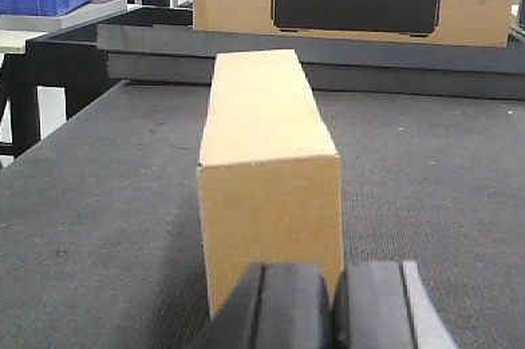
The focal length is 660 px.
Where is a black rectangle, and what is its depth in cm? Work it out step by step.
Position in the image: (306, 2)
Edge pixels: (272, 2), (438, 9)
Size in pixels = √((438 - 272)² + (9 - 2)²) = 166 px
True size ≈ 23.7 cm
Distance = focal length × true size / size in pixels = 660 × 23.7 / 166 = 94.2 cm
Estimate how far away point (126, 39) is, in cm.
92.4
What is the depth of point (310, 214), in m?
0.259
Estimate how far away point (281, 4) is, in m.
0.935
